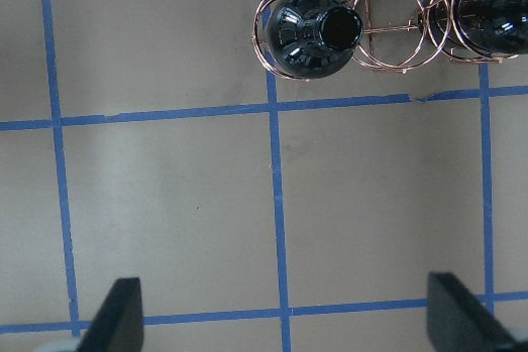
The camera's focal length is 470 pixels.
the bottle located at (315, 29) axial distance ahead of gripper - 4.8 inches
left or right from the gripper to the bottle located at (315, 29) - right
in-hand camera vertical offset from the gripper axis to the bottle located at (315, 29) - 3.8 inches up
